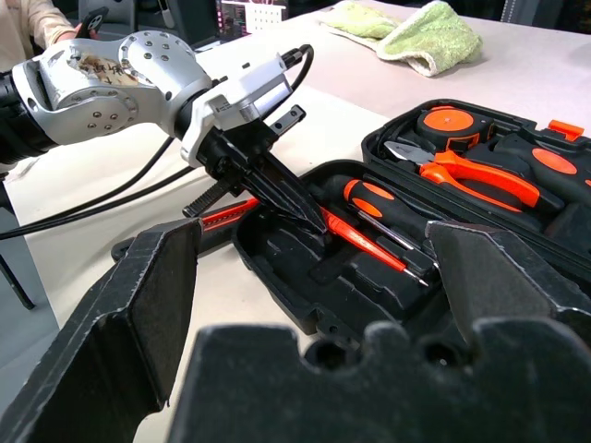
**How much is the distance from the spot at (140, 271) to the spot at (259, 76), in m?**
0.178 m

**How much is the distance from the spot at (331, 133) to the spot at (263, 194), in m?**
0.159 m

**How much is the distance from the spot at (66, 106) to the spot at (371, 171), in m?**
0.228 m

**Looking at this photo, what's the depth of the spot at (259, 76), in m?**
0.217 m

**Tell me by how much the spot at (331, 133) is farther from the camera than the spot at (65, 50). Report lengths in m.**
0.155 m

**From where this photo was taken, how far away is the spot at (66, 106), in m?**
0.236 m

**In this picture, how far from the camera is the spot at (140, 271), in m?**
0.066 m

